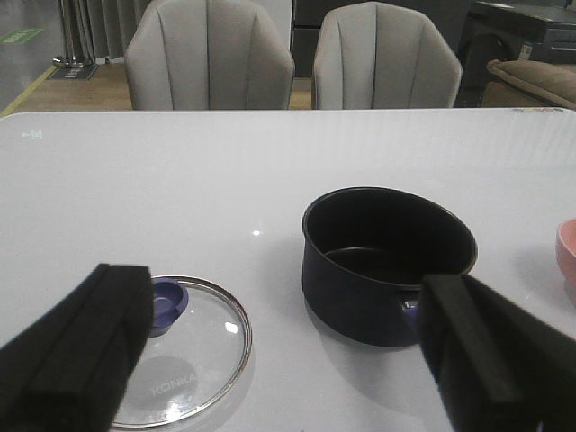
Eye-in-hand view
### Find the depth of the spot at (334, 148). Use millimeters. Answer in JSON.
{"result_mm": 811}

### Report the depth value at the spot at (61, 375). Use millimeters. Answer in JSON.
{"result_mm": 70}

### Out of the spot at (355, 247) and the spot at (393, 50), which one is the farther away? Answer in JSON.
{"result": "spot at (393, 50)"}

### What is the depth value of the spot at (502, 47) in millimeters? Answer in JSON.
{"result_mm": 2019}

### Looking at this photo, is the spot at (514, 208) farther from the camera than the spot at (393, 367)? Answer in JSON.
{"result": true}

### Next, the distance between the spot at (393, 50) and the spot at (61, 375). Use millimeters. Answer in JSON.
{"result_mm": 1455}

